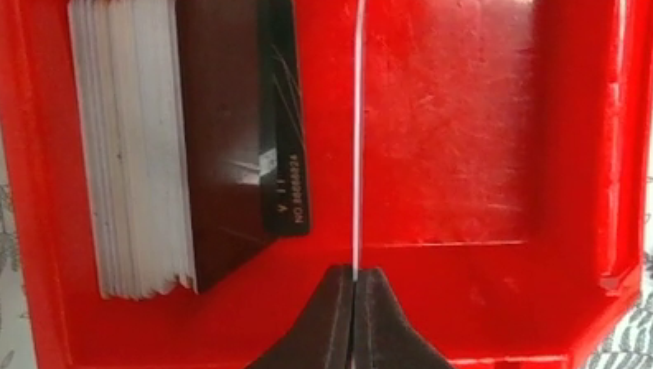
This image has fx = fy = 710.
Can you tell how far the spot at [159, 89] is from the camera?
19.1 centimetres

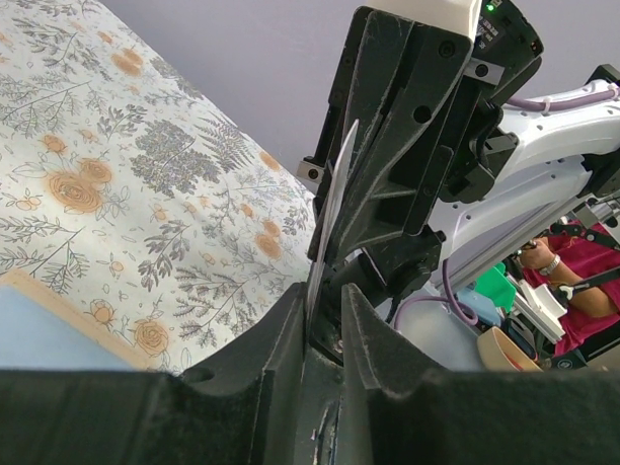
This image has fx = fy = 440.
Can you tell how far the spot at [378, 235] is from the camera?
22.2 centimetres

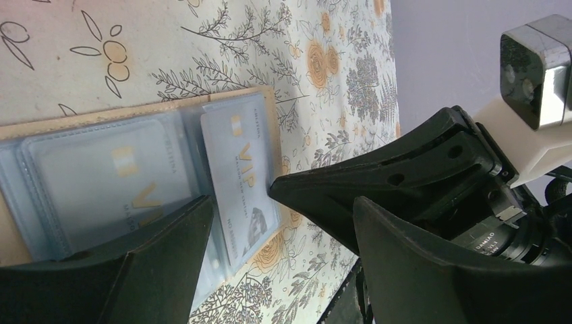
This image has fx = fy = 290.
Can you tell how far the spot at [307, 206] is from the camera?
19.4 centimetres

